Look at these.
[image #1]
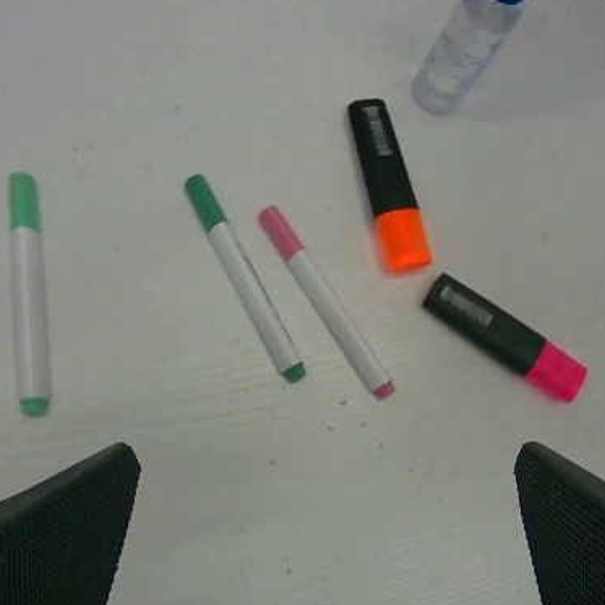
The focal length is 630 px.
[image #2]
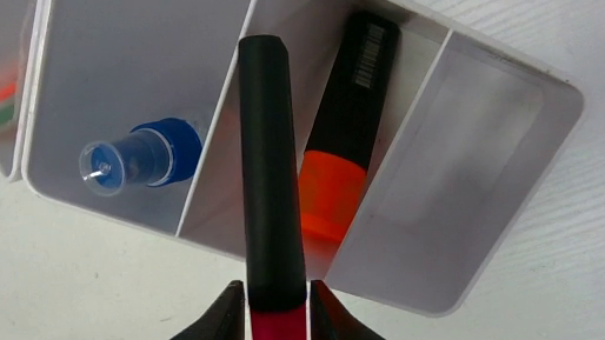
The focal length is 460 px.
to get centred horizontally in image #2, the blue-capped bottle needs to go right.
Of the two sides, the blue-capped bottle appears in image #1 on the right.
